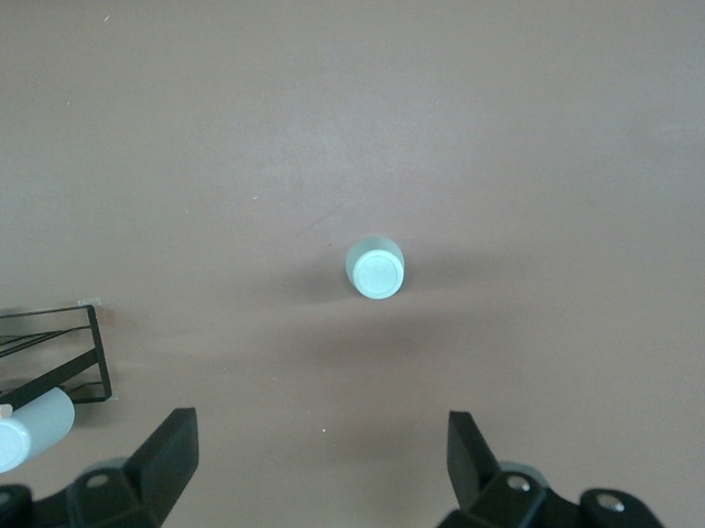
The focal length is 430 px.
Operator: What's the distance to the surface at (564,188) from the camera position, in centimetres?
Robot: The surface at (564,188) sits about 54.0 cm away.
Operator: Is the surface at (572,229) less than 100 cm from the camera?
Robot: yes
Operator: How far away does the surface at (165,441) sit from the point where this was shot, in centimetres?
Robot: It's about 12.5 cm away.
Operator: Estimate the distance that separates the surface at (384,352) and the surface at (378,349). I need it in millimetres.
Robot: Around 10 mm, point to point.
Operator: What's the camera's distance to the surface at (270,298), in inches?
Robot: It's 22.0 in away.
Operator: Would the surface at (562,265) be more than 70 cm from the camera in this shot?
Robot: no
